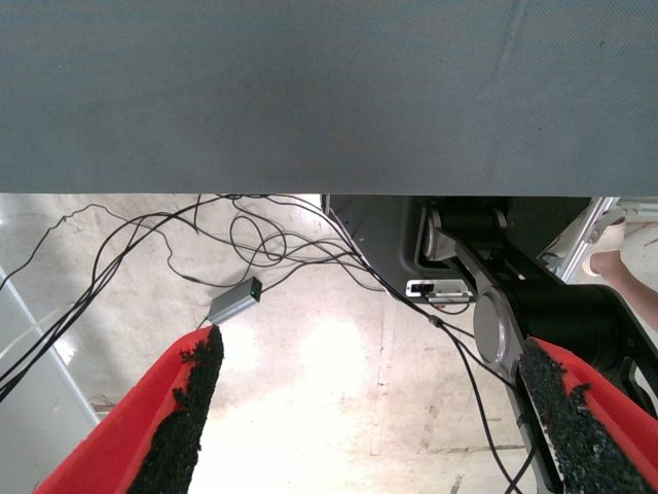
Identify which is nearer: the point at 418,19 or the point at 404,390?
the point at 418,19

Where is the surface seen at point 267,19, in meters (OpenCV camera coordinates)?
(-0.031, -0.105, 0.179)

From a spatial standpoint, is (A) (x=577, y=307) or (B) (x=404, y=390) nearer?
(A) (x=577, y=307)

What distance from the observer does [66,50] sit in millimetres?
183

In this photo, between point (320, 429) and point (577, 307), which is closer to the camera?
point (577, 307)

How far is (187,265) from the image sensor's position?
1.407 m

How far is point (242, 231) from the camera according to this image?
4.352 feet

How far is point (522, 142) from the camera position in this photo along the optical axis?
0.220m

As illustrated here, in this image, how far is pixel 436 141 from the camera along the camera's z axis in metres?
0.217

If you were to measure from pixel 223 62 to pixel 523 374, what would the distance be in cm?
18.1

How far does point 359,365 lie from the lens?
1.786 m

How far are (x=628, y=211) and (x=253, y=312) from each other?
134.1 centimetres

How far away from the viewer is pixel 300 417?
6.670ft

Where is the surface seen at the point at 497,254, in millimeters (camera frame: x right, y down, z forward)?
(340, 8, 842)

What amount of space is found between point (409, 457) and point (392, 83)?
252.6cm

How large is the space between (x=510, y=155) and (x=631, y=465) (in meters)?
0.187

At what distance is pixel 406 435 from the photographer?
217.7cm

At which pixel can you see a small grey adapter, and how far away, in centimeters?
(235,300), 140.2 centimeters
